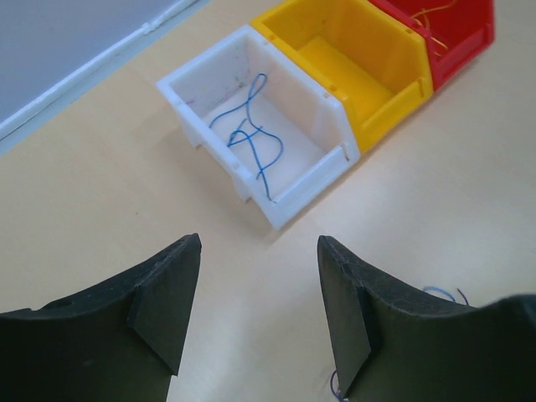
For someone behind the camera facing the same way, is the yellow bin at pixel (367,59) on their right-hand side?

yes

Which side should I shove the yellow bin at pixel (367,59) from, left or right, so it slides out of the frame across the more distant side edge?

right

Taking min over x of the image's centre point and the red bin at pixel (456,28), which would be picked, the centre or the object?

the centre

If this photo were rotated 180 degrees, would the red bin at pixel (456,28) end up left of centre?

yes

